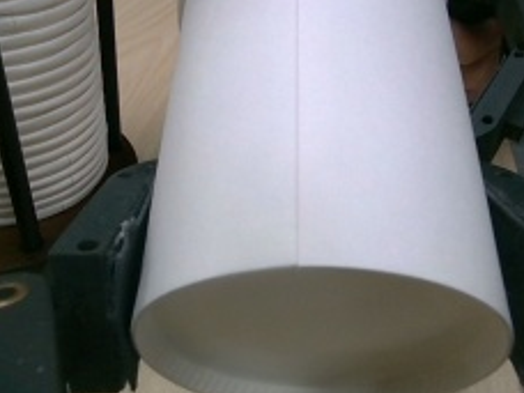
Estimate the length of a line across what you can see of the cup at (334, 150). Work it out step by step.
True size ≈ 4.8 cm
Edge pixels: (162, 150), (474, 150)
Size in the image = 474 - 162 = 312 px
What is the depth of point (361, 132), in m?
0.066
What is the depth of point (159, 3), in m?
0.407
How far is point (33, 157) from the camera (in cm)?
17.5
